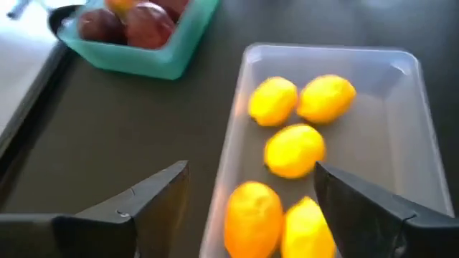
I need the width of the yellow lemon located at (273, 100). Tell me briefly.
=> It measures about 6.3 centimetres.
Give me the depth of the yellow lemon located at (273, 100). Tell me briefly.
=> It's roughly 26.6 centimetres from the lens.
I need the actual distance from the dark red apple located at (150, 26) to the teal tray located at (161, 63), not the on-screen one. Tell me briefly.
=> approx 6.3 centimetres
